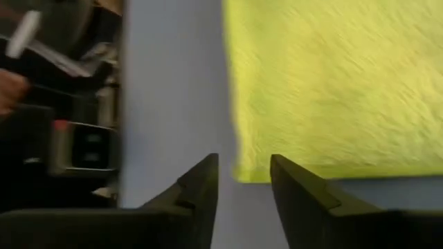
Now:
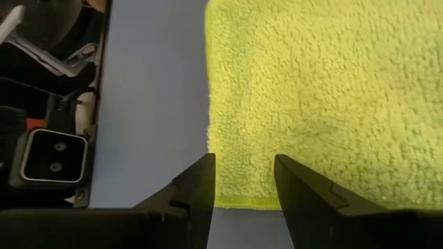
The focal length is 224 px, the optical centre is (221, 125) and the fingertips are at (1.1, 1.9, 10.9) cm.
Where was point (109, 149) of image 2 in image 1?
[137, 139]
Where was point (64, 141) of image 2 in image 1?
[95, 133]
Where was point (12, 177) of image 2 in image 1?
[51, 168]
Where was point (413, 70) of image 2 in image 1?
[440, 35]
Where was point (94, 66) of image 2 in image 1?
[108, 64]
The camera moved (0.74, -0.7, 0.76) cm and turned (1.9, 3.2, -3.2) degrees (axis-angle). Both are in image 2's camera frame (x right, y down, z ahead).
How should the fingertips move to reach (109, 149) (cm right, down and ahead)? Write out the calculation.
Same point in image 1: (137, 139)
Lens distortion: small, but there's too little parallax to triangulate reliably
Depth by eye ≈ 20.4 cm
Right of the camera = (x - centre x) × depth / focal length = (109 - 221) × 20.4 / 224 = -10.2 cm
Down from the camera = (y - centre y) × depth / focal length = (149 - 125) × 20.4 / 224 = 2.2 cm
Offset = (right, down, depth) - fingertips = (-10.2, 2.2, 20.4) - (1.1, 1.9, 10.9) = (-11.3, 0.3, 9.5) cm
Would the fingertips close on that exact spot? no
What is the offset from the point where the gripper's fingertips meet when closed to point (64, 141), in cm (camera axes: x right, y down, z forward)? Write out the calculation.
Same point in image 1: (95, 133)
Lens distortion: small, but there's too little parallax to triangulate reliably
Depth by eye ≈ 19.4 cm
Right of the camera ≈ -13.8 cm
Down from the camera ≈ 1.4 cm
Offset = (right, down, depth) - fingertips = (-13.8, 1.4, 19.4) - (1.1, 1.9, 10.9) = (-14.9, -0.5, 8.5) cm
Would the fingertips close on that exact spot? no
